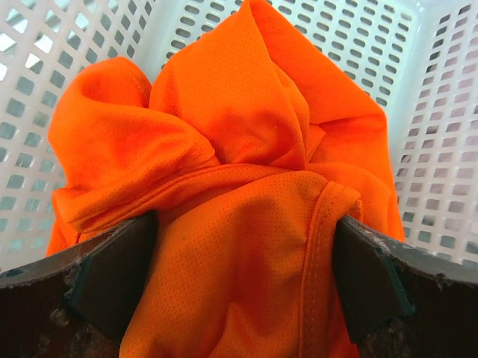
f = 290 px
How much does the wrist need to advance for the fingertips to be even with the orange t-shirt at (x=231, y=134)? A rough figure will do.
1 cm
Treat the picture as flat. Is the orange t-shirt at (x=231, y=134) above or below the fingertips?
above
